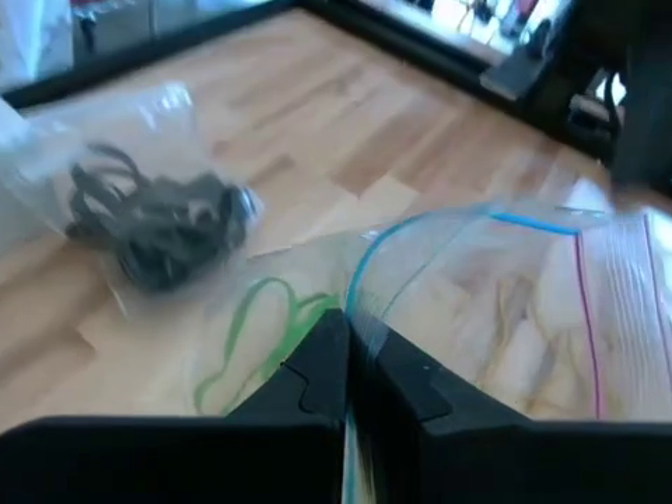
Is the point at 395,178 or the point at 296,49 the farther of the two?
the point at 296,49

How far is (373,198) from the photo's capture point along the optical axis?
1.390ft

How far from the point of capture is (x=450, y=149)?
19.88 inches

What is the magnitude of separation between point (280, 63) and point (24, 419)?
0.455 meters

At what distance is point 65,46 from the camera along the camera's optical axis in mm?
1326

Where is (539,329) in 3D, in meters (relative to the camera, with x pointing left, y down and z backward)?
(-0.159, 0.061, -0.370)

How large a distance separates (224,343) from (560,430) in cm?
27.8

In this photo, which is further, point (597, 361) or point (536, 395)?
point (597, 361)

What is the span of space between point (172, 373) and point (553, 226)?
378 mm

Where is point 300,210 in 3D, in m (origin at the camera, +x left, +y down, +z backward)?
(0.032, -0.036, -0.390)

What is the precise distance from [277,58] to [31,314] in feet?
1.345

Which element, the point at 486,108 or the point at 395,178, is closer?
the point at 395,178

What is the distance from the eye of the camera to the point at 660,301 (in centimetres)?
42.3

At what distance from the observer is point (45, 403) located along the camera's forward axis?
9.52 inches

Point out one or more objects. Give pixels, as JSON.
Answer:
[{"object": "clear bag", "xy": [501, 322]}]

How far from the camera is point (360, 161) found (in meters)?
0.454

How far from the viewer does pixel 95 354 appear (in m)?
0.267

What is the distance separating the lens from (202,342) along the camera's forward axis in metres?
0.290
